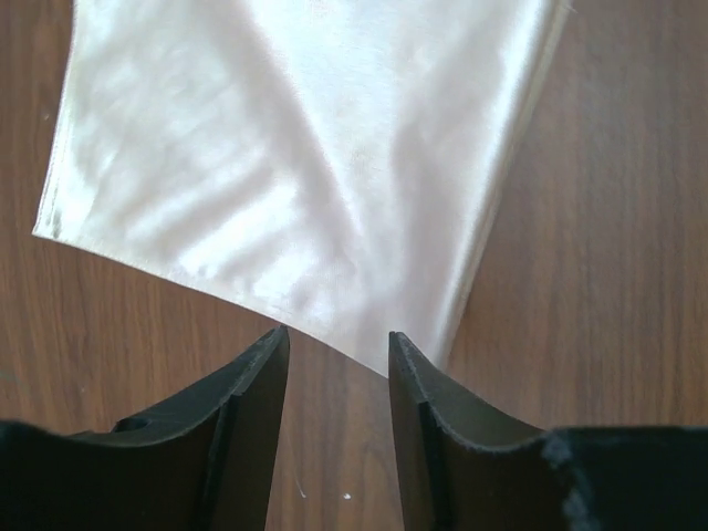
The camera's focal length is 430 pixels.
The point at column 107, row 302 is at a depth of 26.2 cm.
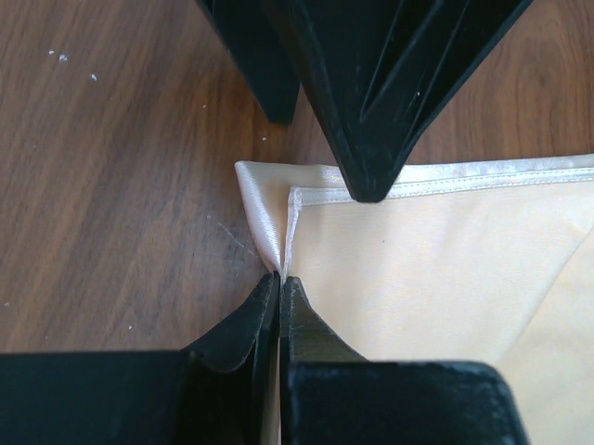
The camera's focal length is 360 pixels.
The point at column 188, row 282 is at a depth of 18.2 cm.
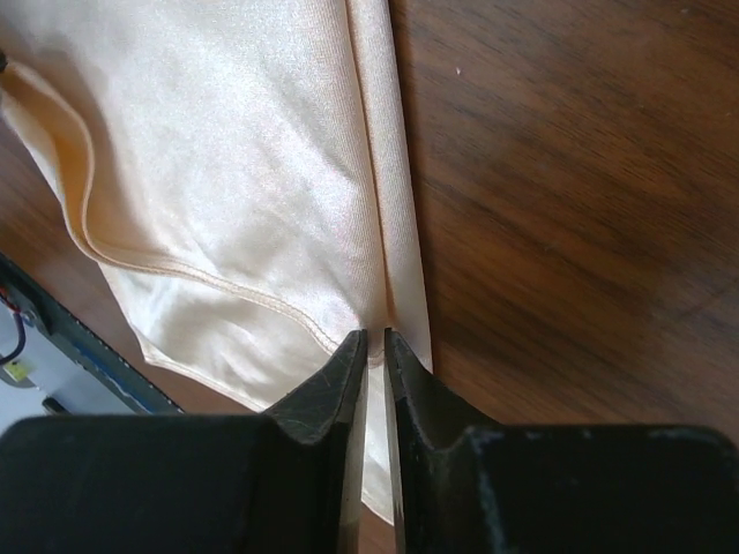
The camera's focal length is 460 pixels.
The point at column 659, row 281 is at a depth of 9.9 cm.
